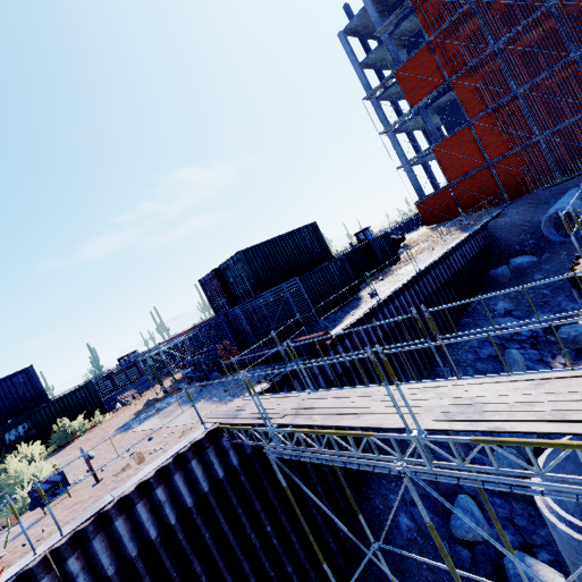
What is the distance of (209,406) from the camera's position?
1315cm

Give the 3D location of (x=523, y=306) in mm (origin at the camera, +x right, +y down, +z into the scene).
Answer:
(12500, 808, 19174)

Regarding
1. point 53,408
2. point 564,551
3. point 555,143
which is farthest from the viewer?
point 555,143

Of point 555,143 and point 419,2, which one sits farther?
point 419,2

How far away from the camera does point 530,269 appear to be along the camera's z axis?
21.4 m

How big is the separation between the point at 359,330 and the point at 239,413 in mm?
6421

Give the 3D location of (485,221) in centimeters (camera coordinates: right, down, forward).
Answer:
(1418, -509, 2582)

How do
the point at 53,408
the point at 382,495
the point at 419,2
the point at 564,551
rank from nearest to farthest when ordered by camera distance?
the point at 564,551 < the point at 382,495 < the point at 53,408 < the point at 419,2

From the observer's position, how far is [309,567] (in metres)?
11.1

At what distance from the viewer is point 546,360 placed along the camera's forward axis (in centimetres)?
1568

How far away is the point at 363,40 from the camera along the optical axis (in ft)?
130

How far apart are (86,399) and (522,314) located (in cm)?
2677

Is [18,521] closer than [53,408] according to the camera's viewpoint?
Yes

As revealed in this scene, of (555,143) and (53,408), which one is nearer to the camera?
(53,408)

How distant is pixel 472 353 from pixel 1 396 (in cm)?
2637

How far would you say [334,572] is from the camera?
38.4 feet

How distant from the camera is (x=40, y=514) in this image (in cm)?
1103

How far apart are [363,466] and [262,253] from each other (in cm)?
1435

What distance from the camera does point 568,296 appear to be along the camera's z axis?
18.1 meters

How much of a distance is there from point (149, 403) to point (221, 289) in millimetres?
7128

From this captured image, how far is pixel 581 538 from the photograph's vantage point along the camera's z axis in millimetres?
6593

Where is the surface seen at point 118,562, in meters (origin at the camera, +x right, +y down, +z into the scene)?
(-3.88, 6.11, 8.69)

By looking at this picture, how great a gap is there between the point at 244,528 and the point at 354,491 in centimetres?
435
